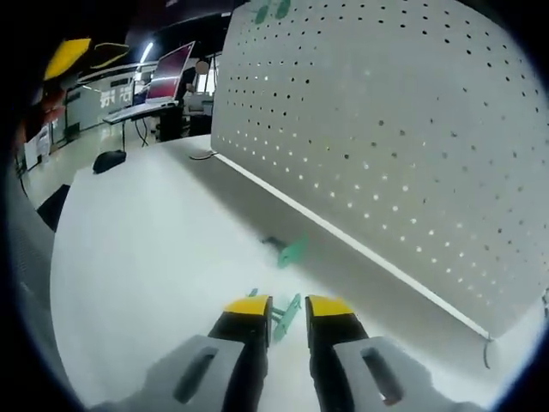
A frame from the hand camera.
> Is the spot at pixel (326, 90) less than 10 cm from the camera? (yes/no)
no
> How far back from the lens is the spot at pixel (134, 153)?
about 34.6 cm
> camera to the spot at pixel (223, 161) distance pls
about 36.4 cm
